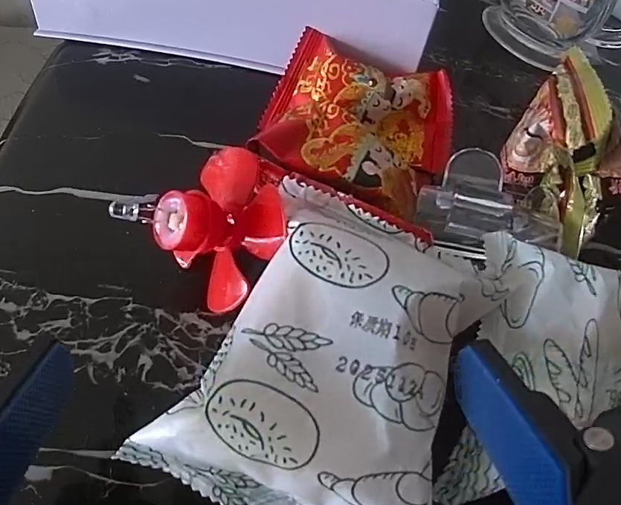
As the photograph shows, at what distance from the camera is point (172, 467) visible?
0.108 meters

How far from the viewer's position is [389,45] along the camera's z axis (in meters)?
0.195

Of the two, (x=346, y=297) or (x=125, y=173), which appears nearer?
(x=346, y=297)

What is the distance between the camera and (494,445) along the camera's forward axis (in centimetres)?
9.2

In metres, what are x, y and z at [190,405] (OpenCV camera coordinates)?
(-0.030, 0.040, 0.111)

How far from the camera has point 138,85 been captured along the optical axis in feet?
0.678

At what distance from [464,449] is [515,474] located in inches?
2.36

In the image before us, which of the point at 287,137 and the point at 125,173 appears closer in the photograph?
the point at 287,137

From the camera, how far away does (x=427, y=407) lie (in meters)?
0.108

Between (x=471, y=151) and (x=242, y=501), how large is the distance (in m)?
0.168

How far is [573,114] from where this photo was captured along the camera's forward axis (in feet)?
0.468

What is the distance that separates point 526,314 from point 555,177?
6.5cm

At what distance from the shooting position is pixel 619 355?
4.79 inches

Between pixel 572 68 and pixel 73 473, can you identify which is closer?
pixel 73 473

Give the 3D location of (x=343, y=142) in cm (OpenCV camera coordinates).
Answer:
(1.2, -3.9, 15.9)

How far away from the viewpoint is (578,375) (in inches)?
4.61

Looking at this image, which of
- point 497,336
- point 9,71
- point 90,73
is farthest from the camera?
point 9,71

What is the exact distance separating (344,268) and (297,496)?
6.2 centimetres

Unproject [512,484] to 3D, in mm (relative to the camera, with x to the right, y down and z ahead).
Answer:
(43, 50, 81)

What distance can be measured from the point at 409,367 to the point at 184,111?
6.15 inches

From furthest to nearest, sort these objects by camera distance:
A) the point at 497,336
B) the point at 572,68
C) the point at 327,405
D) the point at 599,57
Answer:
1. the point at 599,57
2. the point at 572,68
3. the point at 497,336
4. the point at 327,405

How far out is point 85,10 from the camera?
20.0cm

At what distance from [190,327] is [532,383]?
4.41 inches
